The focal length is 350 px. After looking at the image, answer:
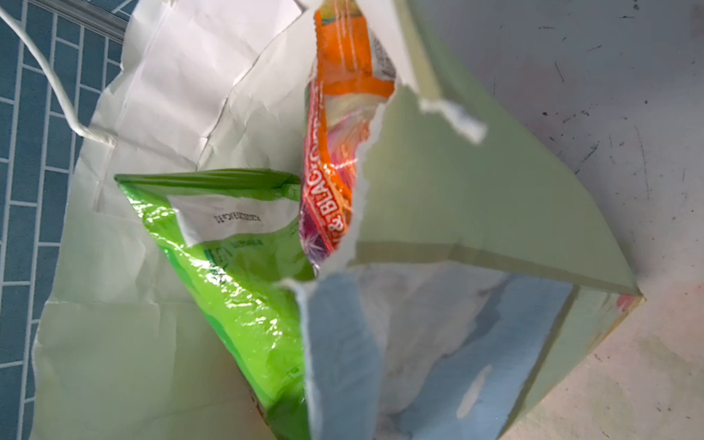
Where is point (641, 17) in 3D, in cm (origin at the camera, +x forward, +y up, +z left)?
(26.7, 13.7, -21.0)

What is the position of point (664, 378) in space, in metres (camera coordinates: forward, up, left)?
(0.243, -0.100, -0.210)

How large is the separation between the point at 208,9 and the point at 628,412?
1.146ft

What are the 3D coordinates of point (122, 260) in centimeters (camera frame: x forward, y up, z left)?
(21.1, -2.4, 14.3)

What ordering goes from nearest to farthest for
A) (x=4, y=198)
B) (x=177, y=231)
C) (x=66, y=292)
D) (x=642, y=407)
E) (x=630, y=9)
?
(x=177, y=231)
(x=66, y=292)
(x=642, y=407)
(x=630, y=9)
(x=4, y=198)

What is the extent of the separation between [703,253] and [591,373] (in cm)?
10.4

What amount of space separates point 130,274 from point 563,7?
1.213 ft

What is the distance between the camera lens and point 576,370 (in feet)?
0.880

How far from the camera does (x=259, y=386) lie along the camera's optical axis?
0.174m

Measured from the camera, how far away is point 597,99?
0.277 metres

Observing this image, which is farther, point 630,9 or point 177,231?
point 630,9

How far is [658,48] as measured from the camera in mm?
260

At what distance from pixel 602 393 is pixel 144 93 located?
353 mm

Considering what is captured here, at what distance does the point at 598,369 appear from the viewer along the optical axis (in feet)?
0.859

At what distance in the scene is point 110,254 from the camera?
0.693 ft

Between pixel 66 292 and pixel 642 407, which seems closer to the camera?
pixel 66 292

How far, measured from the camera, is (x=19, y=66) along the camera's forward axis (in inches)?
22.90

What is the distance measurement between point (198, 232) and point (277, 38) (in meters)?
0.092

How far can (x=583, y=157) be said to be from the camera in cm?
27.8

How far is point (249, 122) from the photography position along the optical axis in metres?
0.217

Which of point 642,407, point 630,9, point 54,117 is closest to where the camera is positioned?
point 642,407

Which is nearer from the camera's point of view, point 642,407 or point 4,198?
point 642,407

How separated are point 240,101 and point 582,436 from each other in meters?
0.324
